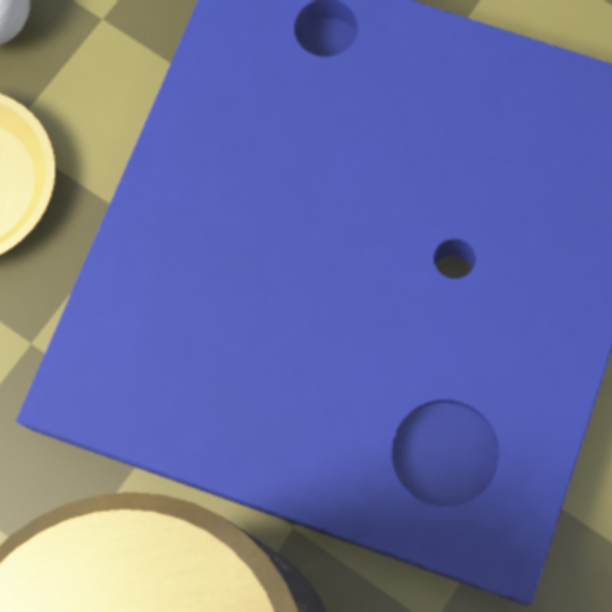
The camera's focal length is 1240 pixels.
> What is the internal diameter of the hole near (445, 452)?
3 cm
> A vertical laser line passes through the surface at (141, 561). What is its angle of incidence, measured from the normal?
0 degrees
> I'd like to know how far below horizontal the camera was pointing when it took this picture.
74 degrees
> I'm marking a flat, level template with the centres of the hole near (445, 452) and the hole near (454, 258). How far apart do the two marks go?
6 cm
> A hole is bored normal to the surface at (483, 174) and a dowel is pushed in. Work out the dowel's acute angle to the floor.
90 degrees
